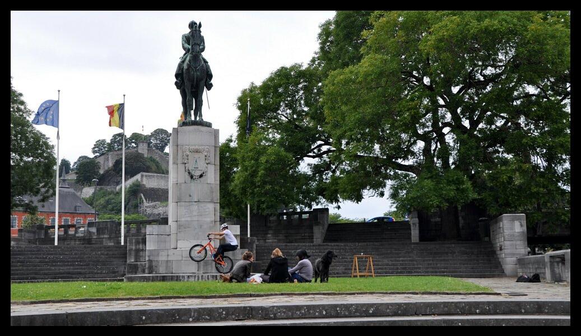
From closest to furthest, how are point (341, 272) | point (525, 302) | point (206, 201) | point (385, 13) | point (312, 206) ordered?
1. point (525, 302)
2. point (206, 201)
3. point (341, 272)
4. point (385, 13)
5. point (312, 206)

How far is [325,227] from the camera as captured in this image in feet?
129

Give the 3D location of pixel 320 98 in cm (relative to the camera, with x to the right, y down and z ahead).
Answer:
(173, -398, 3781)

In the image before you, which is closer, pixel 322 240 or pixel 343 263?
pixel 343 263

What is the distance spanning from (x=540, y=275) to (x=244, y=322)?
15059 millimetres

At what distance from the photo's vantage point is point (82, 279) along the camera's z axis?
945 inches

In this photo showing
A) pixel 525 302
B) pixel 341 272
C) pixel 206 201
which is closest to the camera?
pixel 525 302

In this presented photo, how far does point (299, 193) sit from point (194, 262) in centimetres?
1557

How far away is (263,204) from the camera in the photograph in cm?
3491

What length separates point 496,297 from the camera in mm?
12008

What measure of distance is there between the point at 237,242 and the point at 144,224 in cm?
2242

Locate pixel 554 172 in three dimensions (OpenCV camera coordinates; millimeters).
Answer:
(11023, 199, 27672)

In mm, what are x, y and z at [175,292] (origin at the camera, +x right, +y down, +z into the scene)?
(-2105, 2274, 12141)

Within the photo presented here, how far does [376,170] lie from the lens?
102ft

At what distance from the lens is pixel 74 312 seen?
849 centimetres

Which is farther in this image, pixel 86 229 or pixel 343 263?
pixel 86 229

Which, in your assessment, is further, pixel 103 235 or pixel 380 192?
pixel 103 235

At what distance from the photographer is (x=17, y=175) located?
136 ft

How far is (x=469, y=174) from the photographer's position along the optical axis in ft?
98.3

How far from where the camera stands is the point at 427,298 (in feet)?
38.0

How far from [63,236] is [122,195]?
10.5 meters

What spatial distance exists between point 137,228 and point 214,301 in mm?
29360

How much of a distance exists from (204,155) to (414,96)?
11246 millimetres
